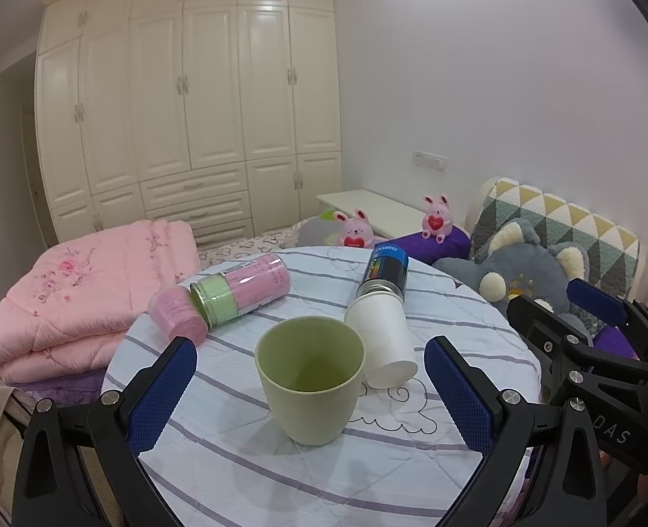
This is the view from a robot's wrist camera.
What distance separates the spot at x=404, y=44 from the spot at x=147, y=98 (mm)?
around 1658 mm
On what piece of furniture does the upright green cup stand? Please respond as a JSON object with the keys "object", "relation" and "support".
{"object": "green cup", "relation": "on", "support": "table"}
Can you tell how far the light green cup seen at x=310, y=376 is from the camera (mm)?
around 245 mm
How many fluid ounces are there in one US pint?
16 fluid ounces
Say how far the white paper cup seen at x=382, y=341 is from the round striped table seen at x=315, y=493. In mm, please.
around 155 mm
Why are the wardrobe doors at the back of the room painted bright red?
The wardrobe doors are not red; they are white or cream.
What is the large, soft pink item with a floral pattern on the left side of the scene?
A folded quilt
